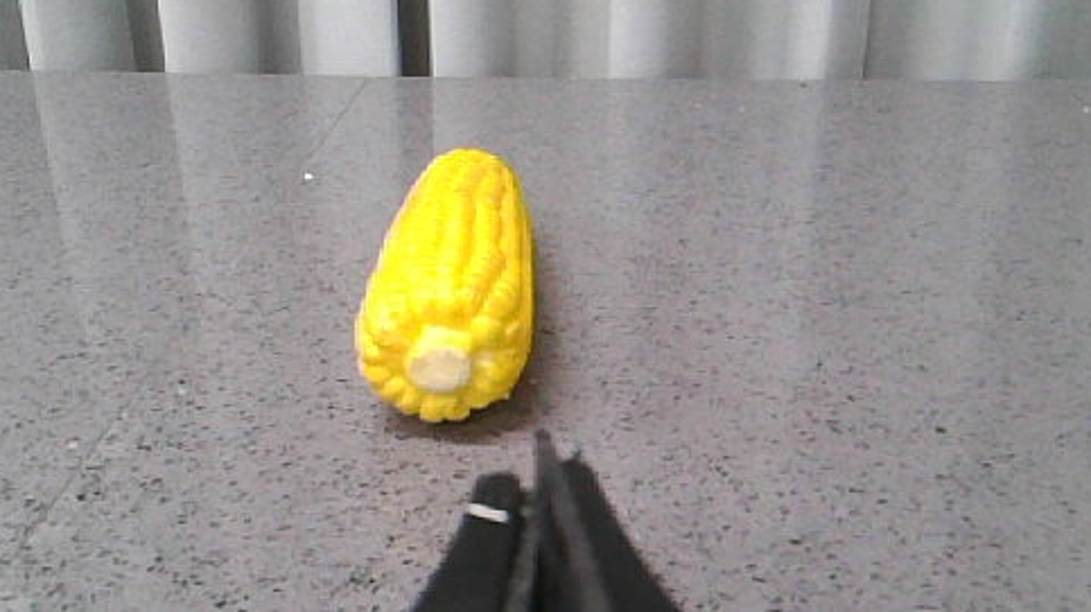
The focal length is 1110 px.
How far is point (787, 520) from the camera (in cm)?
27.7
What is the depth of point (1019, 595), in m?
0.251
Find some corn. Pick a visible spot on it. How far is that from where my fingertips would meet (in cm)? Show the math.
Where the fingertips would meet: pixel (547, 554), depth ≈ 11.7 cm
Corn: pixel (452, 283), depth ≈ 30.5 cm
Ahead = object depth - fingertip depth = 30.5 - 11.7 = 18.8 cm
Right of the fingertips ≈ -2.1 cm
Down from the fingertips ≈ -2.3 cm
Straight-line distance = sqrt(ahead^2 + right^2 + down^2) = sqrt(18.8^2 + (-2.1)^2 + (-2.3)^2) = 19.1 cm
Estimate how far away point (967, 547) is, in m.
0.267
